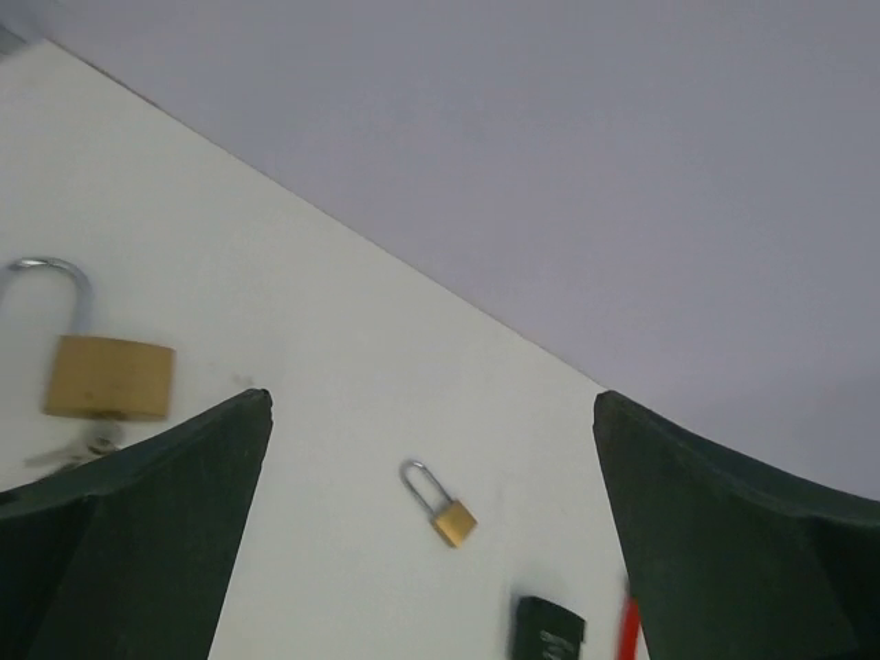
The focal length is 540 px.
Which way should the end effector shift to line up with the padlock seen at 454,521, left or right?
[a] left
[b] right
b
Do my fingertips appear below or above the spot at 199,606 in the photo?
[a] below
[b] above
b
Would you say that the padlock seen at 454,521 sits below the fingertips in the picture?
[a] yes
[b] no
a
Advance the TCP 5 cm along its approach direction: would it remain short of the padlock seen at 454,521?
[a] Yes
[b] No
a
